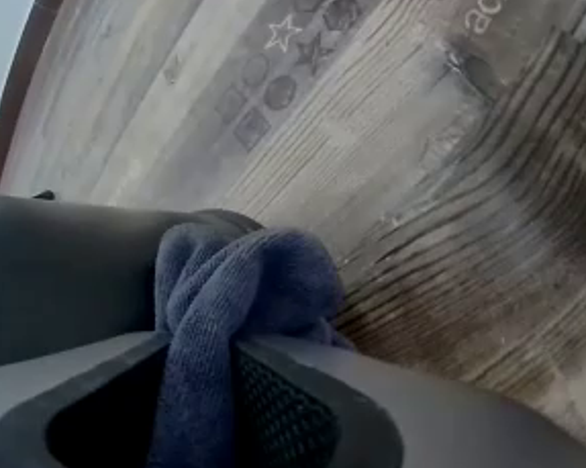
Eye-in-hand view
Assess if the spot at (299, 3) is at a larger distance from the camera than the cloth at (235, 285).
yes

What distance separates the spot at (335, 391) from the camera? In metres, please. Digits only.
0.075

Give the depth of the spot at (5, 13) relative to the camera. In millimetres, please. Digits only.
516

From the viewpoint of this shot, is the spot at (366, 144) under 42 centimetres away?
yes

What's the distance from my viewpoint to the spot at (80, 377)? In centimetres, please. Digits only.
6.3

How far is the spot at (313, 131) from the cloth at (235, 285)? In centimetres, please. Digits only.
14.9

